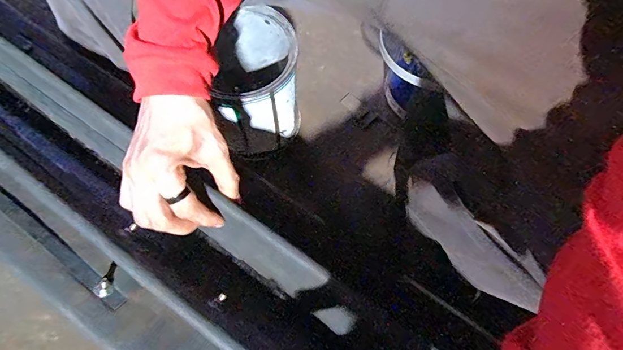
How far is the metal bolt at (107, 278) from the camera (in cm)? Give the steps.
Edges: (117, 265), (96, 295)
Real size ≈ 3.5 cm
Size in pixels = √((117 − 96)² + (295 − 265)²) = 37 px
Focal length ≈ 370 px
Distance from the camera = focal length × real size ÷ size in pixels = 370 × 3.5 ÷ 37 = 35.0 cm
